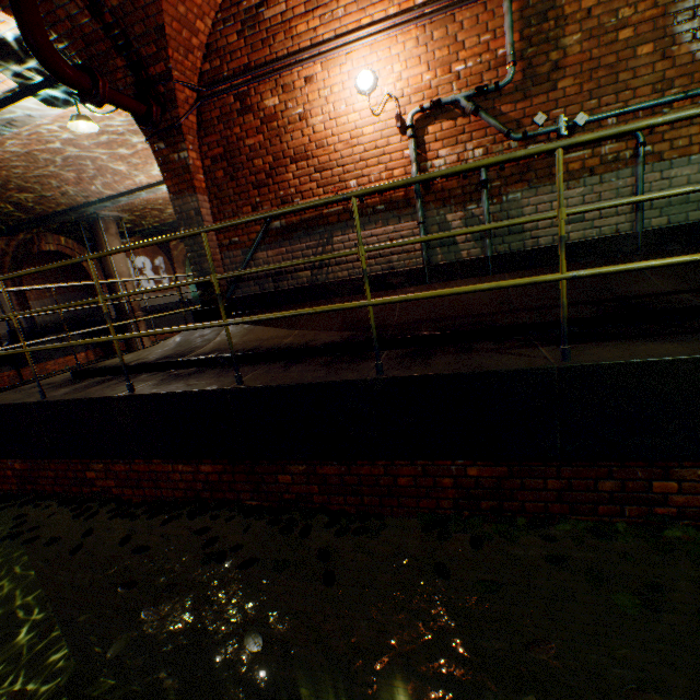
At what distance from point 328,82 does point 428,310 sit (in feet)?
10.0

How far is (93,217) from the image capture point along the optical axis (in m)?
14.4

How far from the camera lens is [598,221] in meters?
3.89

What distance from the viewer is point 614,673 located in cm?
278

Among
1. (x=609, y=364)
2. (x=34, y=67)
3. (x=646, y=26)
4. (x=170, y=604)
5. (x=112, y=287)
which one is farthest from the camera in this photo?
(x=112, y=287)

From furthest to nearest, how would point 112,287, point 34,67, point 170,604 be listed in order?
point 112,287 > point 34,67 > point 170,604

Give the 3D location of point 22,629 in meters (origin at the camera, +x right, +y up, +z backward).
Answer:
(-6.90, -5.89, -7.38)

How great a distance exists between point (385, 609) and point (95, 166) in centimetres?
1238

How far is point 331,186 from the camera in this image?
4.58 meters

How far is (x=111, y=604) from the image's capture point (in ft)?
14.7

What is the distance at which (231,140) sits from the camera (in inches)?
188

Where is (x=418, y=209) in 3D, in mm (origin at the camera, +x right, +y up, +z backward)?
(836, 1719, -4281)

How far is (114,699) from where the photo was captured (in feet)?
15.5

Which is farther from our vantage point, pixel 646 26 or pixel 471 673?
pixel 646 26

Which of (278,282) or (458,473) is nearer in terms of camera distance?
(458,473)

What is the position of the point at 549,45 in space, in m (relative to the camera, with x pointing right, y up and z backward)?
(2.07, 3.15, -3.62)

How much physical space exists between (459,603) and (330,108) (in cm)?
547

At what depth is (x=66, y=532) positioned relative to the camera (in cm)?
434

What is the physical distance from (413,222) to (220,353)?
9.42 ft

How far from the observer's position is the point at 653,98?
11.5ft

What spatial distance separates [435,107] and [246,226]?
2.86 m

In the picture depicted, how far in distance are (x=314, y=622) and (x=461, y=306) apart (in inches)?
143

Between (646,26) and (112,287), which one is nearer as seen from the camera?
(646,26)
